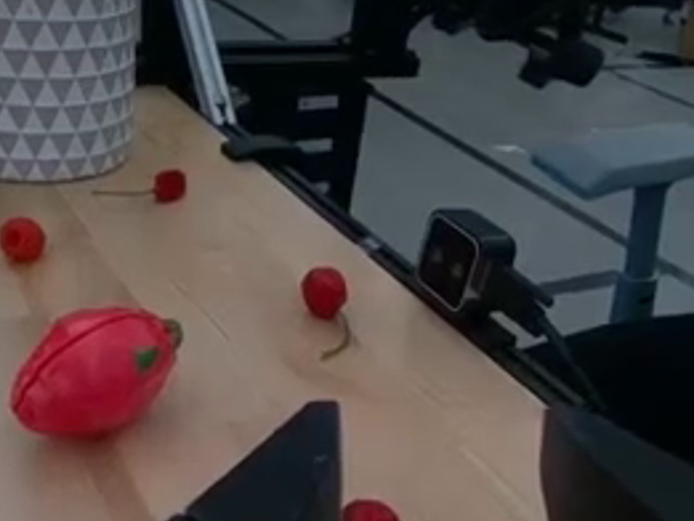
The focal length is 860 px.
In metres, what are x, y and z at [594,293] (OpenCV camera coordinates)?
(0.675, 0.092, 2.330)

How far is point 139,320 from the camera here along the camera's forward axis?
360 mm

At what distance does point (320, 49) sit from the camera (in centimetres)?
90.8

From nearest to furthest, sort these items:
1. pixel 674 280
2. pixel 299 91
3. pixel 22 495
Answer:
pixel 22 495
pixel 299 91
pixel 674 280

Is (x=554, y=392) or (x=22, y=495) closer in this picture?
(x=22, y=495)

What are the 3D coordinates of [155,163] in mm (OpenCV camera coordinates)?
(-139, -70, 634)

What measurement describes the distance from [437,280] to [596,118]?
353.9 cm

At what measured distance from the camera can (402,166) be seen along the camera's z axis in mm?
2986

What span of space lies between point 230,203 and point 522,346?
0.749 ft

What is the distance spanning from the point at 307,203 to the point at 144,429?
274 mm

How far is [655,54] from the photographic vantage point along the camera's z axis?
4.92 meters

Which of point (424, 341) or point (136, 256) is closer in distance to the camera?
point (424, 341)

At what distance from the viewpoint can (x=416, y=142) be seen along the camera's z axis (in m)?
3.23

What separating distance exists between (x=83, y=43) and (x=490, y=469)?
36.5 centimetres

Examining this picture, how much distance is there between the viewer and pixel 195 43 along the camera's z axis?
29.81 inches

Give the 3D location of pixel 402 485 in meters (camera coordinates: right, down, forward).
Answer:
(0.023, 0.093, 0.353)

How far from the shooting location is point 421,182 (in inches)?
113.40

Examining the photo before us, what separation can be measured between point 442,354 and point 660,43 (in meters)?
5.00

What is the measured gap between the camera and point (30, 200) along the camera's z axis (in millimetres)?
551

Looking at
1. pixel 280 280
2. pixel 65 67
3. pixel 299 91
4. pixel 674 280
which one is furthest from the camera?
pixel 674 280

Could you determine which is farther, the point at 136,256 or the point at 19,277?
the point at 136,256

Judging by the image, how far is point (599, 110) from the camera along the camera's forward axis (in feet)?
12.77

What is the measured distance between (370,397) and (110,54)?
30.3 centimetres
